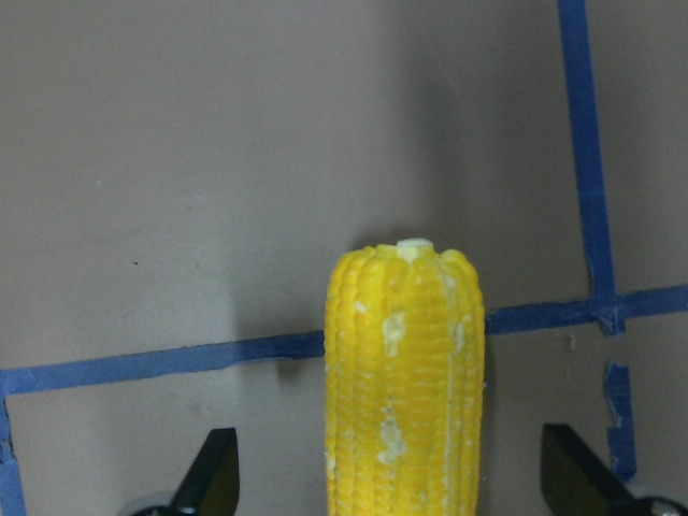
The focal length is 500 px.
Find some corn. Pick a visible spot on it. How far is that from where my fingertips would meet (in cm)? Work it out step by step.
Where the fingertips would meet: at (385, 438), depth: about 16.0 cm
Corn: at (404, 314), depth: about 14.3 cm
Ahead = object depth - fingertip depth = 14.3 - 16.0 = -1.7 cm
Right of the fingertips: about 0.4 cm
Down from the fingertips: about -4.2 cm
Distance = sqrt(ahead^2 + right^2 + down^2) = sqrt((-1.7)^2 + 0.4^2 + (-4.2)^2) = 4.5 cm
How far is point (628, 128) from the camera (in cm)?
18.4
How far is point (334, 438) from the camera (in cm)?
15.5
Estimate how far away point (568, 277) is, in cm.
18.8
